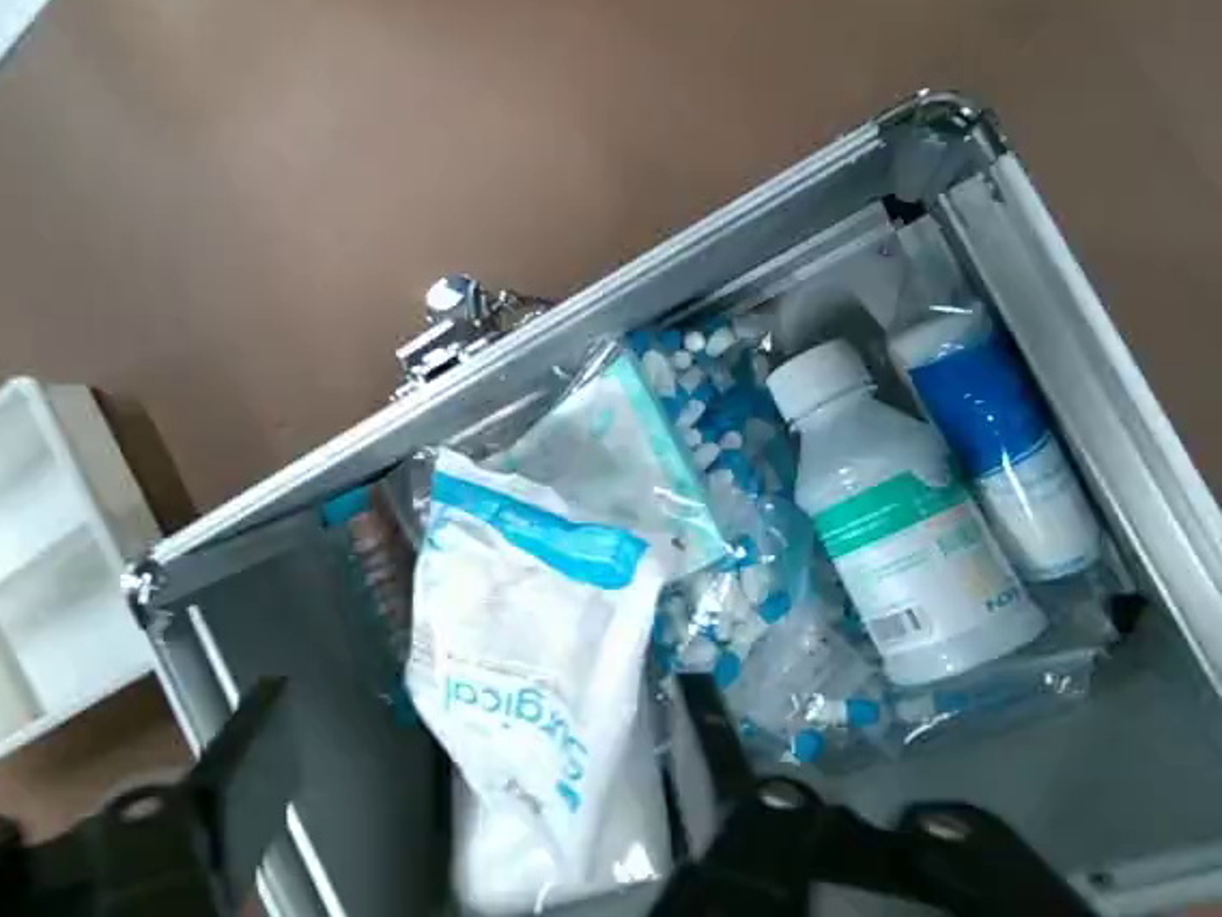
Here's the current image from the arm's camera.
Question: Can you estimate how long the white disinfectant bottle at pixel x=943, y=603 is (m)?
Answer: 0.098 m

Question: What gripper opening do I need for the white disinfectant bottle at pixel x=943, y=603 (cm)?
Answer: 4.0 cm

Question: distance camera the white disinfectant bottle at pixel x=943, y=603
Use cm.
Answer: 22.2 cm

